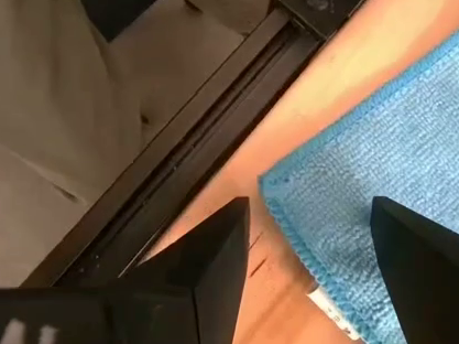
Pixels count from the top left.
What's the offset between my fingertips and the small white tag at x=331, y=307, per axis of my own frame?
right by 0.5 centimeters / down by 2.5 centimeters / back by 1.2 centimeters

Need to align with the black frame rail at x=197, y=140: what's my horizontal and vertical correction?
left by 3.6 centimeters / up by 2.0 centimeters

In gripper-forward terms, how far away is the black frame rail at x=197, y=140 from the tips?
approx. 0.8 centimeters

